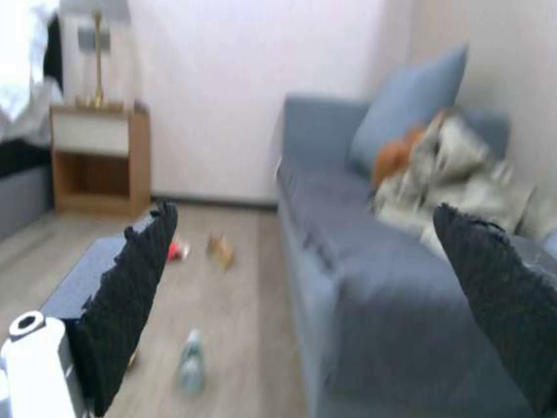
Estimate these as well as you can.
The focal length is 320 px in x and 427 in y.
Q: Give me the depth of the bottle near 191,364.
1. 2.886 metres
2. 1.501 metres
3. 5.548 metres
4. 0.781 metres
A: 4
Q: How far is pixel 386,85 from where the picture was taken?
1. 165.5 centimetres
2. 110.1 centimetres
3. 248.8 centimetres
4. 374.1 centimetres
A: 1
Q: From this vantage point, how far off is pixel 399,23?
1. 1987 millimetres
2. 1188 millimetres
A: 1
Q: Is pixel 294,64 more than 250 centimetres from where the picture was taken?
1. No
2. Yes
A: 1
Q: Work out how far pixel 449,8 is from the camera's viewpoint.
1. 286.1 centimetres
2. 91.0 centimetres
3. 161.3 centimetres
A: 3
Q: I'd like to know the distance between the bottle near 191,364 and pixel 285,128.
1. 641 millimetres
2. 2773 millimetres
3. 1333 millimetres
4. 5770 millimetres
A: 3
